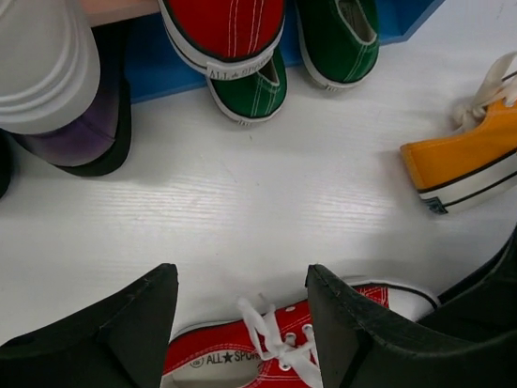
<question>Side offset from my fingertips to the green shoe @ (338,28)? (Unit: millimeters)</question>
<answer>Right: 70 mm</answer>
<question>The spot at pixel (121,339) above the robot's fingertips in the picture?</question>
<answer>No</answer>
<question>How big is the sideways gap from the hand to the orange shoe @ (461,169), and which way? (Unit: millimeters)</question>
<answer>Right: 178 mm</answer>
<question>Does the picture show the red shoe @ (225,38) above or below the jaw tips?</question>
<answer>Above</answer>
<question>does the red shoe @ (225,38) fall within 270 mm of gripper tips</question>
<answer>Yes</answer>
